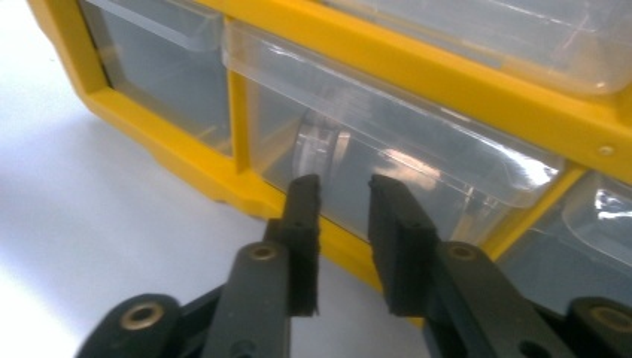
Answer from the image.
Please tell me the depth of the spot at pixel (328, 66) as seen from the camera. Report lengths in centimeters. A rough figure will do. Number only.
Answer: 11
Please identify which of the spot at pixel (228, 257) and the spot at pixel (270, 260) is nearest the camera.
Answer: spot at pixel (270, 260)
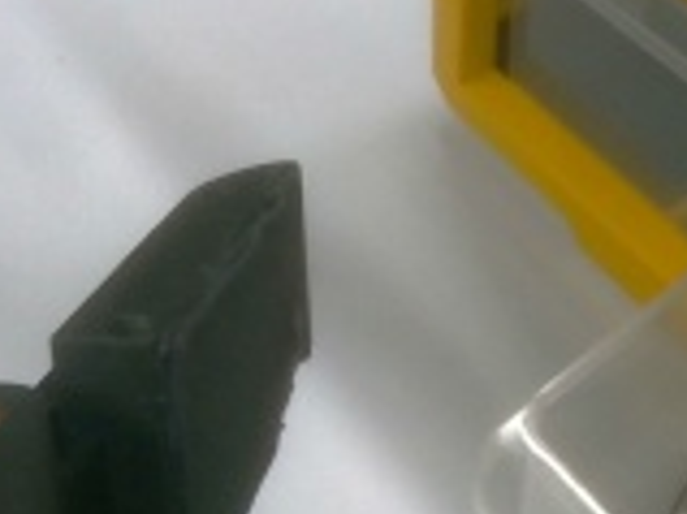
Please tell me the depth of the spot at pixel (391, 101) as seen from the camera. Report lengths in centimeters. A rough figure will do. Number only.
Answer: 33
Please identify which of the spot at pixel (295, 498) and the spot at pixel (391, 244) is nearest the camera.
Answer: spot at pixel (295, 498)
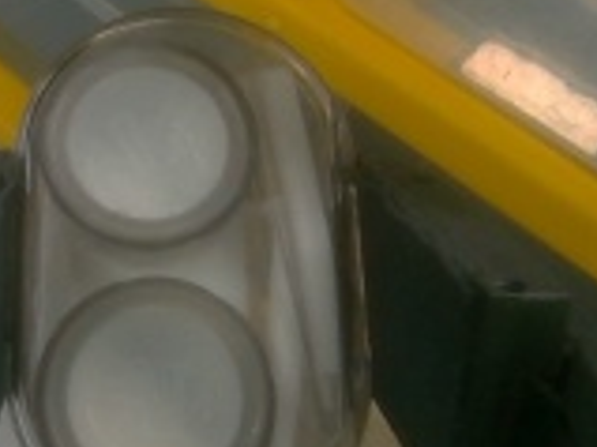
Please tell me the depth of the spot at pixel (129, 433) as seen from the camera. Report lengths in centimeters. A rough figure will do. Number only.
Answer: 8
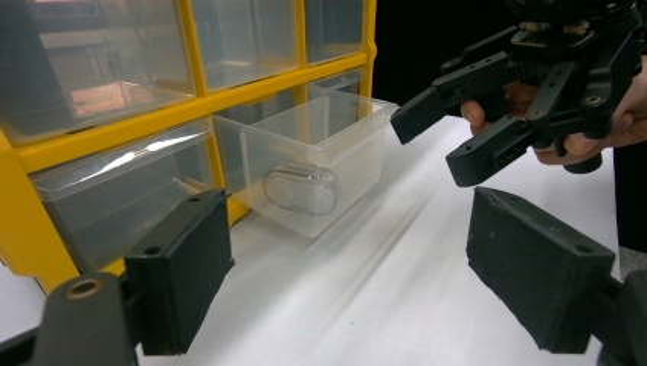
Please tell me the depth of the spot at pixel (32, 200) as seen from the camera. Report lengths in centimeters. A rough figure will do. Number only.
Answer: 17
